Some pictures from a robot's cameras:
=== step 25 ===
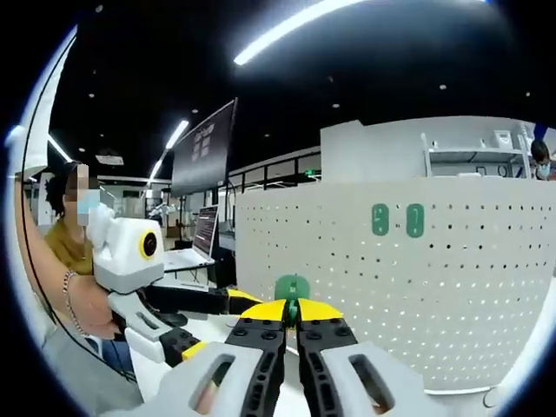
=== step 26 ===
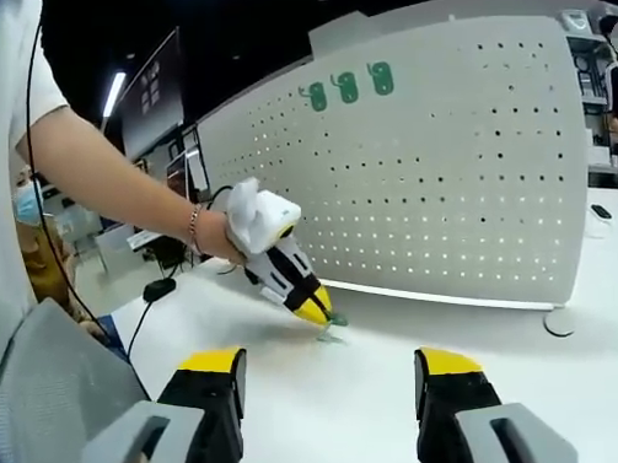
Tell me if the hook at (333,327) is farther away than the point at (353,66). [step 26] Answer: yep
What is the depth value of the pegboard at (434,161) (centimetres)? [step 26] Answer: The z-distance from the camera to the pegboard at (434,161) is 27.9 centimeters.
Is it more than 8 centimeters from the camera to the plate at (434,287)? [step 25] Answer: yep
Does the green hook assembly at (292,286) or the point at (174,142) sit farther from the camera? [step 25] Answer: Of the green hook assembly at (292,286) and the point at (174,142), the more distant from the viewpoint is the point at (174,142).
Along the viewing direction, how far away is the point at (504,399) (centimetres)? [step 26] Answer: The point at (504,399) is at a depth of 15.5 centimeters.
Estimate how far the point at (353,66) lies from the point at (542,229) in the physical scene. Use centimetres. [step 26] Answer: A straight line from the point at (542,229) to the point at (353,66) would be 31.8 centimeters long.
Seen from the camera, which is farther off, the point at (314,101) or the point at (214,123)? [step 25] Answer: Between the point at (314,101) and the point at (214,123), the one lying at greater depth is the point at (314,101).
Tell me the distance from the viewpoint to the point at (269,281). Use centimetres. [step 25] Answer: The scene depth at the point at (269,281) is 39.0 centimeters.
